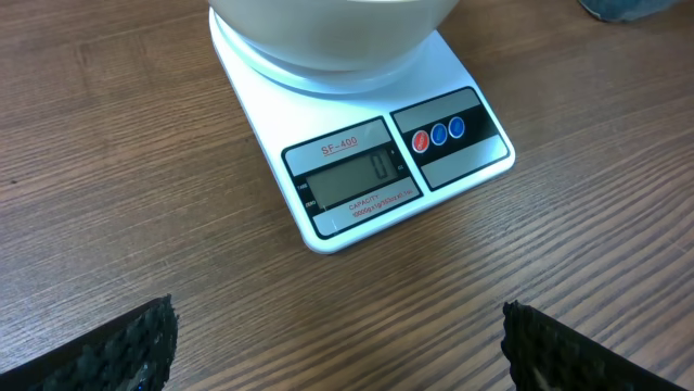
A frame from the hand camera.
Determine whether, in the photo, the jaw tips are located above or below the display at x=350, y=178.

In the photo, the jaw tips are below the display at x=350, y=178.

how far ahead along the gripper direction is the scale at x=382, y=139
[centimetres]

13.6 cm forward.

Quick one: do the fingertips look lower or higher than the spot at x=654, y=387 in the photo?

The fingertips are higher in the photo.

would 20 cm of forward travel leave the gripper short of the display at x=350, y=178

No.

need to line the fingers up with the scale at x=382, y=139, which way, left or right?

I'd say right.

